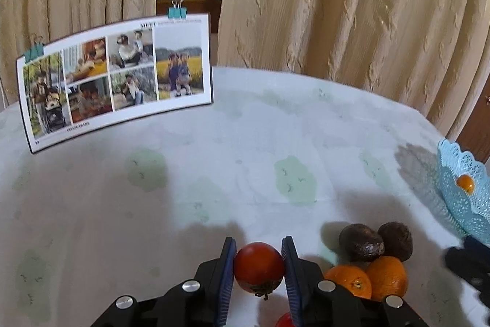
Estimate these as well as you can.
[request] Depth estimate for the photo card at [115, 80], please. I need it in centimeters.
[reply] 22.4 centimetres
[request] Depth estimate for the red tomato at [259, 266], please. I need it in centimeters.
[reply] 10.1 centimetres
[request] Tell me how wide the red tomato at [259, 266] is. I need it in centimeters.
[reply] 2.6 centimetres
